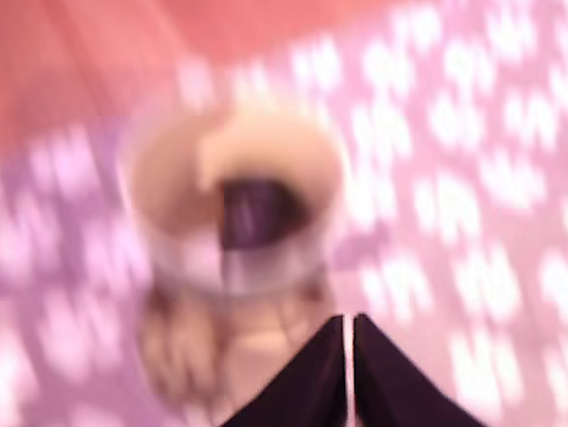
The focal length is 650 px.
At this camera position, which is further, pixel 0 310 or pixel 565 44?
pixel 565 44

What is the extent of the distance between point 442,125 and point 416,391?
0.885 feet

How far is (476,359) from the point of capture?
0.285 metres

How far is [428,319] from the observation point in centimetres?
29.2

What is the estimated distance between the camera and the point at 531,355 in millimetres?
288

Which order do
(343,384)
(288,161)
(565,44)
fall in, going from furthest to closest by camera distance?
(565,44) → (288,161) → (343,384)

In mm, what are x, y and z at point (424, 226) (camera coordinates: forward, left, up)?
(315, -68, -6)

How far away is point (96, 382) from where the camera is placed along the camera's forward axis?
27.2 centimetres

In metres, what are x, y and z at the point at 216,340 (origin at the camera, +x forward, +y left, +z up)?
(0.282, 0.029, -0.054)

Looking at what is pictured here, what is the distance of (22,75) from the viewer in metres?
0.348

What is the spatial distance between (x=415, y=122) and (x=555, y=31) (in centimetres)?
11.9

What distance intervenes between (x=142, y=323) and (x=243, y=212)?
0.065 meters

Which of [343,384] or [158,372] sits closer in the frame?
[343,384]

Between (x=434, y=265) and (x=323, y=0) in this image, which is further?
(x=323, y=0)

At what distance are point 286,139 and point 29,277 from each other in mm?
127

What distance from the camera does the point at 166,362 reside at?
277mm

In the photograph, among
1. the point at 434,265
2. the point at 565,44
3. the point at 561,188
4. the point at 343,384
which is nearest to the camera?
the point at 343,384

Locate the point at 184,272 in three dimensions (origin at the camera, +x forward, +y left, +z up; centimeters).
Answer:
(21.6, 3.2, -1.9)

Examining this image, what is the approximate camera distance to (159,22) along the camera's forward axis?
1.221 feet

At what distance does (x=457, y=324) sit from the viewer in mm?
292

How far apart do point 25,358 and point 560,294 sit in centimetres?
23.7

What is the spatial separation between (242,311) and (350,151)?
0.121 metres

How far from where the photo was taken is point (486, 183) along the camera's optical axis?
329mm
